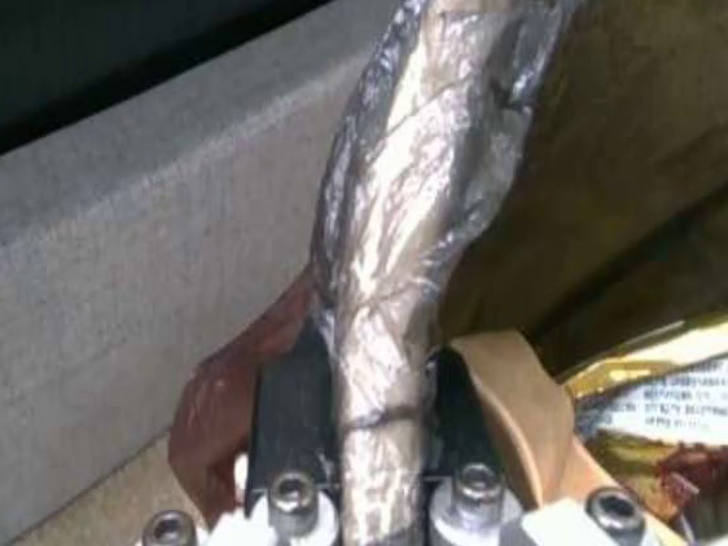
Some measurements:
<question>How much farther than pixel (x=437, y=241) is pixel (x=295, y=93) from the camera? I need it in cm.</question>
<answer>Just about 27.0 cm.</answer>
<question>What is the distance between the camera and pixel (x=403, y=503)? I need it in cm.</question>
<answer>I'd estimate 10.1 cm.</answer>
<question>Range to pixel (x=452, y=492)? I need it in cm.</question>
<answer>It's 10.2 cm away.</answer>
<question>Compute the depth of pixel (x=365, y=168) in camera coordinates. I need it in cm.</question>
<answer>Looks like 11.1 cm.</answer>
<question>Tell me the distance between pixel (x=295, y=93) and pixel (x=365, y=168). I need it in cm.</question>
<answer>roughly 27.8 cm</answer>
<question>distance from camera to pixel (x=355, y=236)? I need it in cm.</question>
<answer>Looks like 11.0 cm.</answer>
